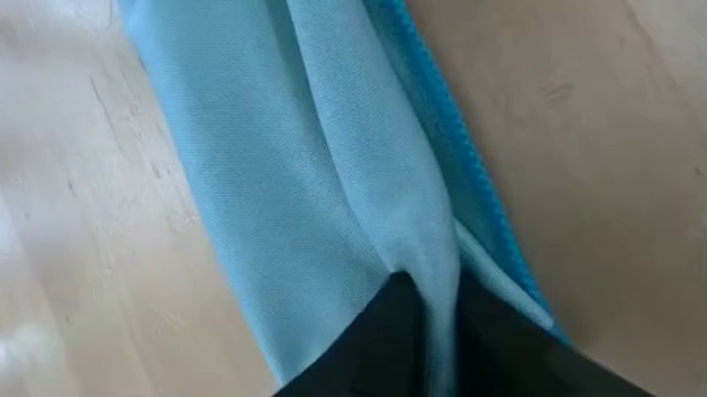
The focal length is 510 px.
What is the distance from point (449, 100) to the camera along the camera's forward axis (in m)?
0.108

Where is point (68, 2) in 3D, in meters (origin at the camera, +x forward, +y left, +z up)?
(0.180, 0.096, 0.066)

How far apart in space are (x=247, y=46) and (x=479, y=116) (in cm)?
6.2

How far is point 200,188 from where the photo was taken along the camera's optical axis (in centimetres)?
14.3

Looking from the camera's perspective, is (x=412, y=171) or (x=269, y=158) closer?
(x=412, y=171)

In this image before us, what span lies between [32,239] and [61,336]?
4.1cm

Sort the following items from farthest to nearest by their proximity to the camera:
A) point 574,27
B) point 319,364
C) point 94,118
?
point 94,118 > point 574,27 > point 319,364

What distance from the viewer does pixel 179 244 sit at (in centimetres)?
16.4

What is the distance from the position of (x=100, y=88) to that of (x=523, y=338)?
161 mm

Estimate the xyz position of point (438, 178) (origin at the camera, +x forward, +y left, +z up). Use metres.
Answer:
(0.106, -0.018, 0.004)

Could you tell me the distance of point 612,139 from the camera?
9.2 cm

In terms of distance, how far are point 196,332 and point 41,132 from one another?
10.1 centimetres

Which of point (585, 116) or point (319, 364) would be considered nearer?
point (319, 364)

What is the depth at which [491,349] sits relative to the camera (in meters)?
0.074

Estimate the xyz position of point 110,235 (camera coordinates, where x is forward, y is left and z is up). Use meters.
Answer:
(0.184, 0.085, -0.013)

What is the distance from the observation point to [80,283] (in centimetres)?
19.9

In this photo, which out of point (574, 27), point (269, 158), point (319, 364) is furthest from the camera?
point (269, 158)

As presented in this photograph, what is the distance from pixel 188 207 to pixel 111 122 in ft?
0.143

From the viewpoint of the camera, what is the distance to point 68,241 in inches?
7.87

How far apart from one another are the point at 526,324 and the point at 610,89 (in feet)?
0.154

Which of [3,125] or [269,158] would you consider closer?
[269,158]

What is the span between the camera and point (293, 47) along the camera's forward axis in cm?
12.6

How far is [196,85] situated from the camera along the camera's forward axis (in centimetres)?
14.0
